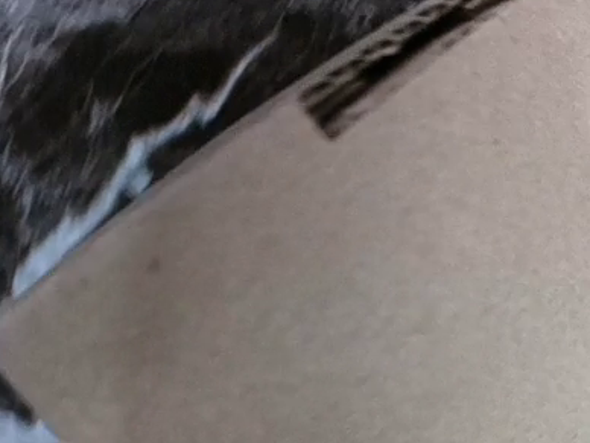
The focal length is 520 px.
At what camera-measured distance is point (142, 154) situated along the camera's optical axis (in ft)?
0.28

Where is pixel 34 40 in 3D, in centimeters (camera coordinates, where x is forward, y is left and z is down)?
(8.1, 4.5, -3.3)

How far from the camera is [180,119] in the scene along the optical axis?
3.48 inches

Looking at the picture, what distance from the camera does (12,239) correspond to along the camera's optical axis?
0.261 ft

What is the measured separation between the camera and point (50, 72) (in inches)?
3.23

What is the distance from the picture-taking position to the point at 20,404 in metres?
0.08

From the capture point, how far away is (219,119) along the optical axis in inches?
3.55

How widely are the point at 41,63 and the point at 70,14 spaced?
1.0 cm

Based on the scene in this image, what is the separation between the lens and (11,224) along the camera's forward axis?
0.261ft

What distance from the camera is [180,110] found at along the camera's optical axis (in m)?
0.09

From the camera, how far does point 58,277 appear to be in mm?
81

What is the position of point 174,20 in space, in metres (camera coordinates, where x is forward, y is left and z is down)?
(0.088, 0.021, -0.037)

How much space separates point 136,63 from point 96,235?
0.03 metres

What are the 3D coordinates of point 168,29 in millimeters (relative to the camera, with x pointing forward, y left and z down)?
(88, 22, -35)
